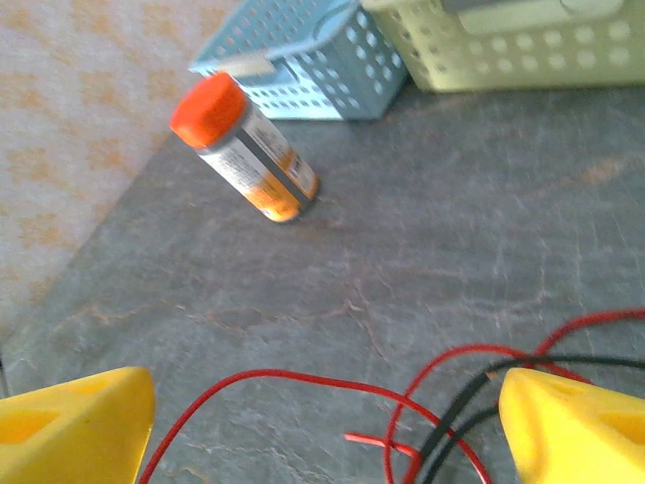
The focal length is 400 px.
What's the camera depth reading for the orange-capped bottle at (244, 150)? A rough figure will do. 26 cm
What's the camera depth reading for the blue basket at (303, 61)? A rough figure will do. 28 cm
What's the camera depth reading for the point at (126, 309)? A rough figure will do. 38 cm
